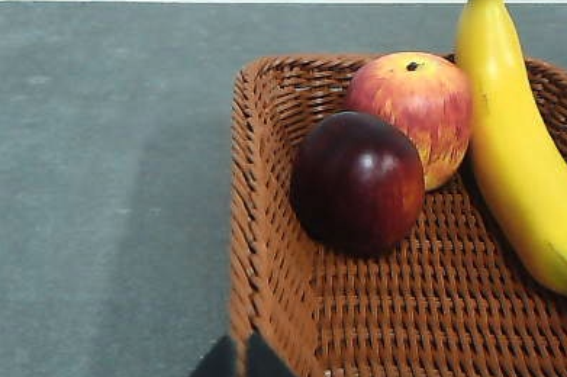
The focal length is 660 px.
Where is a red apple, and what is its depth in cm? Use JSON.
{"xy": [415, 90], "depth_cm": 33.1}
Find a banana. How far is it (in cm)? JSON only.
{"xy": [557, 231], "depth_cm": 28.5}
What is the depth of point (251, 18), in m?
0.664
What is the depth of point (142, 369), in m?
0.272
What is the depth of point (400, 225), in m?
0.305
